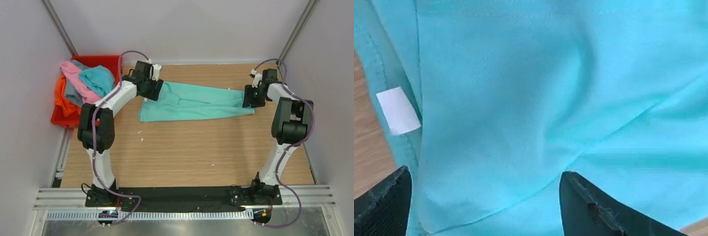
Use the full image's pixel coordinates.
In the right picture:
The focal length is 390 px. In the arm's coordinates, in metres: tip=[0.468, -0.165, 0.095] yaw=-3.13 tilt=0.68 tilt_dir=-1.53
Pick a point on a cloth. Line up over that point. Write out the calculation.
Cloth: at (574, 40)
Spot straight below the gripper: (491, 146)
Error right in the picture ≈ 0.042 m
Error up in the picture ≈ 0.054 m
Picture right, in the arm's axes = (cos(yaw), sin(yaw)) = (cos(-3.13), sin(-3.13)) = (-1.000, -0.012)
Picture up, in the arm's axes = (-sin(yaw), cos(yaw)) = (0.012, -1.000)
Move = error right · picture right + error up · picture up = 0.042 · (-1.000, -0.012) + 0.054 · (0.012, -1.000) = (-0.041, -0.055) m
New position = tip + move = (0.468, -0.165) + (-0.041, -0.055) = (0.427, -0.220) m
Length of the move = √((-0.041)² + (-0.055)²) = 0.069 m
Already lined up (within 0.02 m)? 0.069 ≥ 0.02, so no
